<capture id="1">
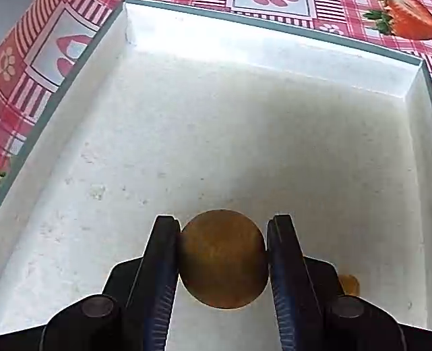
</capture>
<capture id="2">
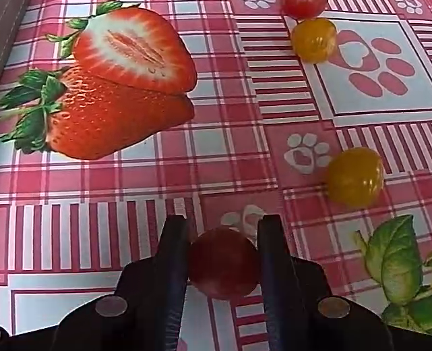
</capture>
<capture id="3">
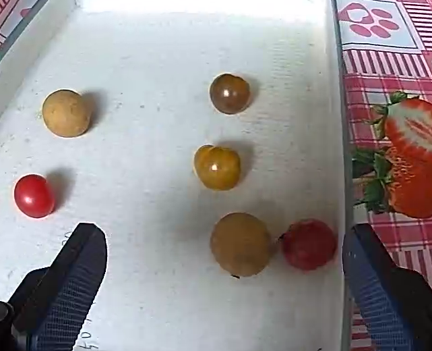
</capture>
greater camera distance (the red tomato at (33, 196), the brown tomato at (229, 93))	The brown tomato
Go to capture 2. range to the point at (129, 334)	7.9cm
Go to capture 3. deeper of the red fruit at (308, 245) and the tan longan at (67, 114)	The tan longan
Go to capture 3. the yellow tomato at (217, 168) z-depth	19.1cm
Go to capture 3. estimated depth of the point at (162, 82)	25.1cm
